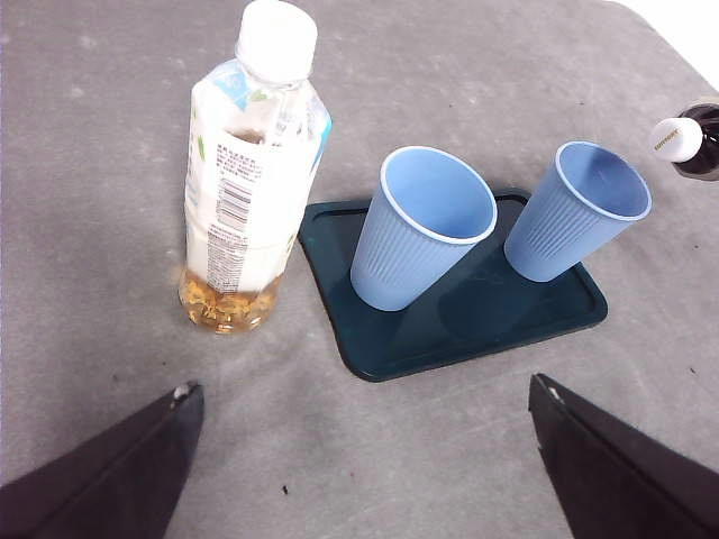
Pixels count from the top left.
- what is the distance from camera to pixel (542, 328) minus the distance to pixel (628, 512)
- 13.8 inches
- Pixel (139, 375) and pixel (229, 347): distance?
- 2.2 inches
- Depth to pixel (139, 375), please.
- 12.4 inches
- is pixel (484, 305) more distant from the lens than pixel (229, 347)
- yes
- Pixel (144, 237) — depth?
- 14.4 inches
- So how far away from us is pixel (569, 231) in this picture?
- 16.0 inches
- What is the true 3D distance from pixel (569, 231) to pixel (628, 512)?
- 13.8 inches
